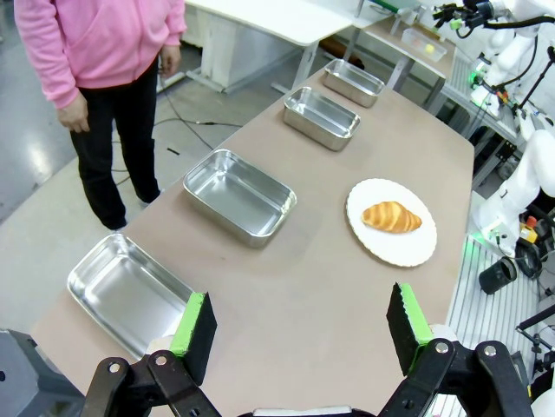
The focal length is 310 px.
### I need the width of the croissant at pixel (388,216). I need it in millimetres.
approximately 64 mm

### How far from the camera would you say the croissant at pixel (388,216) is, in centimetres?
approximately 61.1 cm

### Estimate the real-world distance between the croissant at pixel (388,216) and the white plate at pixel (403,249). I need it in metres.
approximately 0.078 m

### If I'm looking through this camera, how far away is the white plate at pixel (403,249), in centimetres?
approximately 61.3 cm

